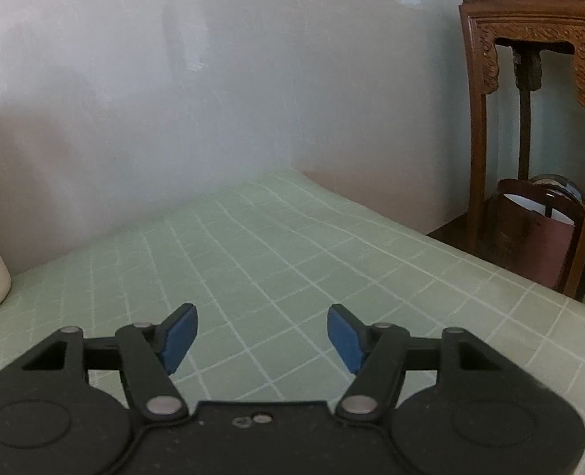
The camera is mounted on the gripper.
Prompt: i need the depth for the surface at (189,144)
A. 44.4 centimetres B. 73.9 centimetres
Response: A

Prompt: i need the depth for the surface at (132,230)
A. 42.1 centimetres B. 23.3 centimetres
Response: A

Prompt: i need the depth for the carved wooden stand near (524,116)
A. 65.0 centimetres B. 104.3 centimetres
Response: A

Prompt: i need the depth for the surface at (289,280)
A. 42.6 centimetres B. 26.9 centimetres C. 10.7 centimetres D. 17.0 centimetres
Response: B

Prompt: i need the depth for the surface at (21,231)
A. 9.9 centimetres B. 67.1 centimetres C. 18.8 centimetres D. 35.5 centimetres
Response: D

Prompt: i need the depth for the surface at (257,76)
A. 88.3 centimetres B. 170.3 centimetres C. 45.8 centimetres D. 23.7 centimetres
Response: C

